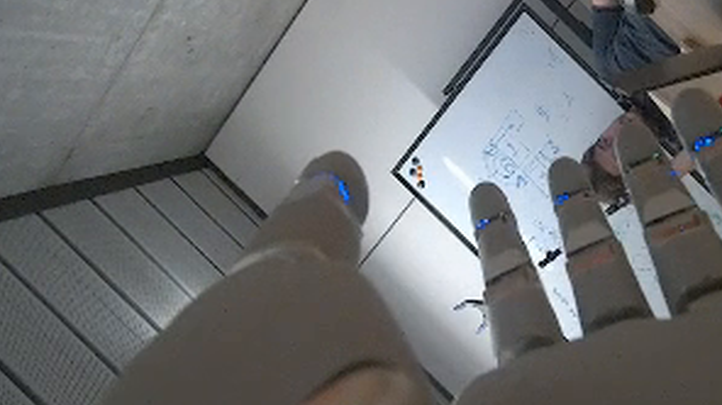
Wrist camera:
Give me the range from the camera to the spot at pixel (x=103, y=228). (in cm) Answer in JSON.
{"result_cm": 209.9}
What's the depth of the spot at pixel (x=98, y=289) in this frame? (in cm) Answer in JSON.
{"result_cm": 190.1}
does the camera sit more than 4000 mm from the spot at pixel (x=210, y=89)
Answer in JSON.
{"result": false}
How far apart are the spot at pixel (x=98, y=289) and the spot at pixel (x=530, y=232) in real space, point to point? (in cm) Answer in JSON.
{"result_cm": 145.2}
